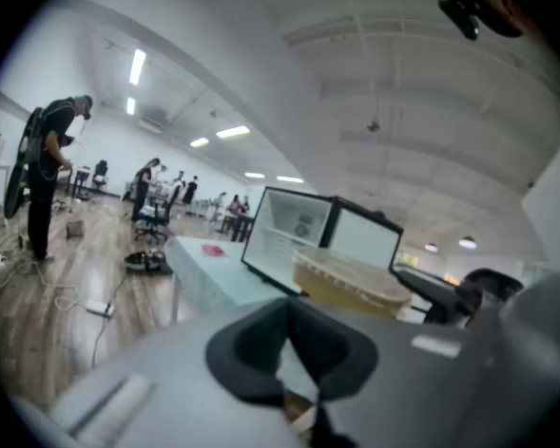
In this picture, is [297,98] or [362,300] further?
[297,98]

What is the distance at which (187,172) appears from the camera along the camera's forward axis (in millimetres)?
4562

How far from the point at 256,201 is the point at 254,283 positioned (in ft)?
16.56

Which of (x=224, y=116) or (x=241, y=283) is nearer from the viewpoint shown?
(x=241, y=283)

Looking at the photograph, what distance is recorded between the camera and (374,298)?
0.11 m

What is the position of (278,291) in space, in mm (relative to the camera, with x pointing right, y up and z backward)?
(-10, -314, -621)

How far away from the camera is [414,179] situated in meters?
2.69

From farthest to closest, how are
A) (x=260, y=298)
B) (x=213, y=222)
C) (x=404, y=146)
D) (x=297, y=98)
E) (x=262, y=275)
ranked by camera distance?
(x=213, y=222) > (x=404, y=146) > (x=297, y=98) > (x=262, y=275) > (x=260, y=298)

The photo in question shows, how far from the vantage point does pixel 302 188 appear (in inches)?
195.93

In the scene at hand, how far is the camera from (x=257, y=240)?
0.81 m

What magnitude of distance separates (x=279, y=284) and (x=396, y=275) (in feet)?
1.88

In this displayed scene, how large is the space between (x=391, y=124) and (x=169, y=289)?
13.113ft

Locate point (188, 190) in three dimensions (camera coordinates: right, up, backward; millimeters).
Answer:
(-3323, 1235, -4682)

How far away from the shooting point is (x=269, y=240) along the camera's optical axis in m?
0.90

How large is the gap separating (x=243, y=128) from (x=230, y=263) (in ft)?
11.30

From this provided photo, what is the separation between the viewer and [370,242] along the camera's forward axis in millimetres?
537

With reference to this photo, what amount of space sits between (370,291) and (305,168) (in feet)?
8.94

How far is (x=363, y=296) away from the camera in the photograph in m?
0.12

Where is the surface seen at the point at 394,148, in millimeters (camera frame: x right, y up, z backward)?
(2320, 1574, -2249)

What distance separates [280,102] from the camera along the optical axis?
1544 mm

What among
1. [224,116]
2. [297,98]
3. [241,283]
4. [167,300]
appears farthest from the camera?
[224,116]

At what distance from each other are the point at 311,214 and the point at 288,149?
5.153ft
